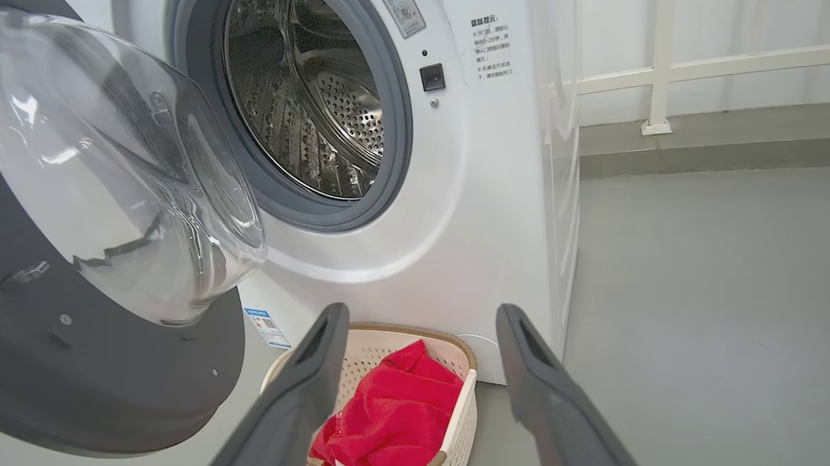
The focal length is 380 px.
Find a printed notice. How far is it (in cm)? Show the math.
Pixel: (490, 30)
Edges: (472, 48), (510, 45)
Span in pixels = √((510 − 472)² + (48 − 45)²) = 38 px
True span ≈ 3.1 cm
Depth = focal length × true span / span in pixels = 380 × 3.1 / 38 = 31.0 cm
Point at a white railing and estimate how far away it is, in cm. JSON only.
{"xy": [717, 68], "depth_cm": 94.2}
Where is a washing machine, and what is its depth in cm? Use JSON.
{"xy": [385, 84], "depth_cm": 37.9}
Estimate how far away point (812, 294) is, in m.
0.602
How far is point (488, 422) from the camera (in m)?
0.577
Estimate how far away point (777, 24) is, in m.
0.877
